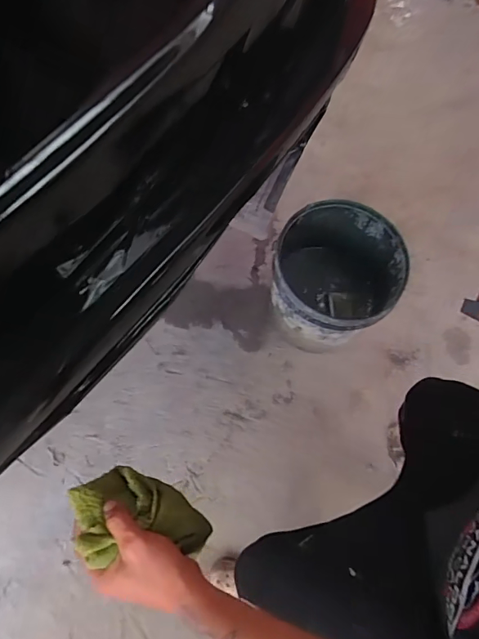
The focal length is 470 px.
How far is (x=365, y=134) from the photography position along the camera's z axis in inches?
64.01

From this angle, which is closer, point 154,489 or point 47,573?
point 154,489

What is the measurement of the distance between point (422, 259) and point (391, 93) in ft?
2.135

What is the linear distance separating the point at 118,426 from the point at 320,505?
1.761 ft

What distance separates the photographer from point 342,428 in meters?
1.243

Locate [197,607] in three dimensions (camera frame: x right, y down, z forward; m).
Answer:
(-0.037, 0.256, 0.418)

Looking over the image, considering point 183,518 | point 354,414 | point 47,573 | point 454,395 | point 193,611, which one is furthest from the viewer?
point 354,414

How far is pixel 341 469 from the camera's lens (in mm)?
1191

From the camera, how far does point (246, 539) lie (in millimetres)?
1102

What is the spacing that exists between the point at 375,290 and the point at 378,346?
192 millimetres

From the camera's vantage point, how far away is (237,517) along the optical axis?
1.115 m

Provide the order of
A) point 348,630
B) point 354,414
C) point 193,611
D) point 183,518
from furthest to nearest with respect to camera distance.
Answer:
point 354,414 → point 348,630 → point 183,518 → point 193,611

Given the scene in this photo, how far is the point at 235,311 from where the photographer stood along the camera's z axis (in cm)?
135.8

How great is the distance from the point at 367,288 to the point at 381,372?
24.4cm

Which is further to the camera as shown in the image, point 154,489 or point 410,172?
point 410,172

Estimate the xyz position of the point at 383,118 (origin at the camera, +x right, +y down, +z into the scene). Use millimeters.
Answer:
(503, -699, 1640)

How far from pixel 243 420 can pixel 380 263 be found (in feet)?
1.848

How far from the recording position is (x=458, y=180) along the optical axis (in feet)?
5.071

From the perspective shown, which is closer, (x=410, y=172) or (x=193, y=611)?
(x=193, y=611)

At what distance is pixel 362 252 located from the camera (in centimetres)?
125.5

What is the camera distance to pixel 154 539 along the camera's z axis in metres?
0.449

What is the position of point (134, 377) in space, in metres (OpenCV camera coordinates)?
(-0.278, 0.153, 1.247)

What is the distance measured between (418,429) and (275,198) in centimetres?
52.5
